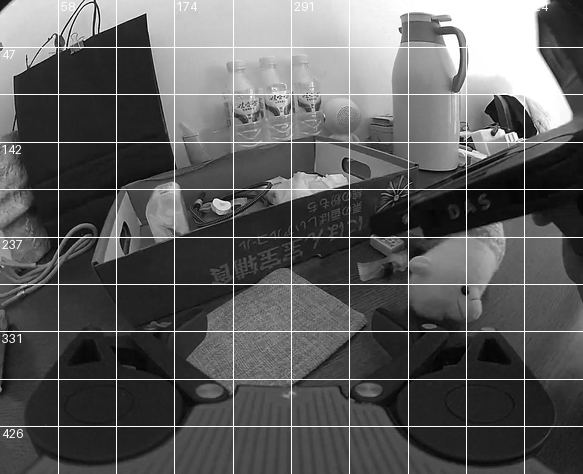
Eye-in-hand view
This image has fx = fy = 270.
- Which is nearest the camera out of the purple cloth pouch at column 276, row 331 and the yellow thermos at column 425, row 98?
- Should be the purple cloth pouch.
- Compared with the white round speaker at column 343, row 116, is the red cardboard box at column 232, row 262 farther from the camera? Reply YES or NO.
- NO.
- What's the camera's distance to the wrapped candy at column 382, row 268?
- About 236 millimeters.
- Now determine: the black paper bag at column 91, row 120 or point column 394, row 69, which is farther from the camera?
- My answer is point column 394, row 69.
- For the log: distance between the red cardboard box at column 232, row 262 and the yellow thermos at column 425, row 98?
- It comes to 432 millimeters.
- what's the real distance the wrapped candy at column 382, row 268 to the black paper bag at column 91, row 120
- Close to 431 millimeters.
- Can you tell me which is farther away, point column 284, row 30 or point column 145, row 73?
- Point column 284, row 30, I'd say.
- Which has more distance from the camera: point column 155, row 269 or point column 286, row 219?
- I think point column 286, row 219.
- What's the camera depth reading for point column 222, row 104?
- Somewhere near 462 millimeters.
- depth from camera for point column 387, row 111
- The camera is 608 millimeters from point column 387, row 111.
